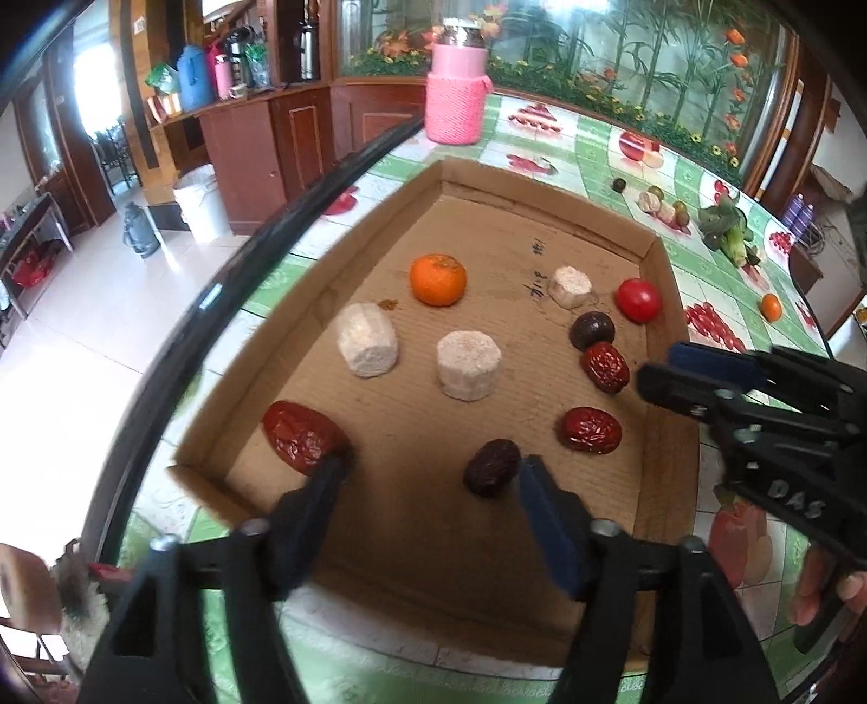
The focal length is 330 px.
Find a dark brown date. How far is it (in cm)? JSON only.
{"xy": [492, 468], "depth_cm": 12.9}
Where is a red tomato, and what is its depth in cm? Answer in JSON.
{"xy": [636, 297], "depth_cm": 18.8}
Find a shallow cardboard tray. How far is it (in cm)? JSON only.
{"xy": [453, 563], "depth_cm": 12.0}
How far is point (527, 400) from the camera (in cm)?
16.3
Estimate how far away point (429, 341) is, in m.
0.179
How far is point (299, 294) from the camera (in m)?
0.156
